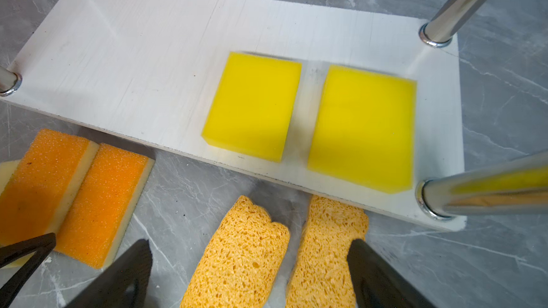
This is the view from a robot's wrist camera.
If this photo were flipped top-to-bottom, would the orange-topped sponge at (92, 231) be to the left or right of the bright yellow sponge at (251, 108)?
left

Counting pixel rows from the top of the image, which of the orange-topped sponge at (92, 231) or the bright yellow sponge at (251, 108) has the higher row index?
the orange-topped sponge

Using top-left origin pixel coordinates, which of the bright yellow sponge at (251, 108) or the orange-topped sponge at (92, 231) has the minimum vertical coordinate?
the bright yellow sponge

